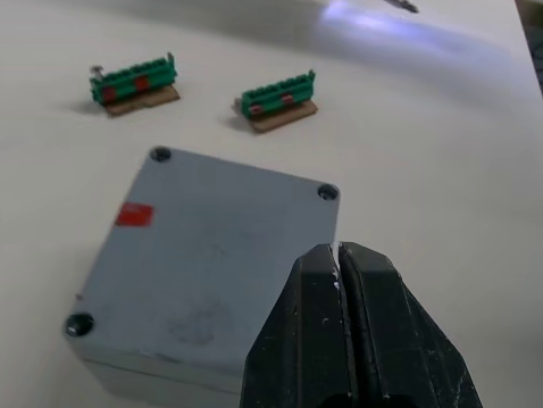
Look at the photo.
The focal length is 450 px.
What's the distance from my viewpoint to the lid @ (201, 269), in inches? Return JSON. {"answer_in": 5.7}
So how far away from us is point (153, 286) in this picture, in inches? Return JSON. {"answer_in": 5.5}
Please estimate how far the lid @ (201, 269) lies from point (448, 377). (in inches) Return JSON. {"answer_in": 3.8}
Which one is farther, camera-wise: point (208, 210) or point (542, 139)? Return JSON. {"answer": "point (542, 139)"}
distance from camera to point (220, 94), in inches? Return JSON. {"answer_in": 11.4}
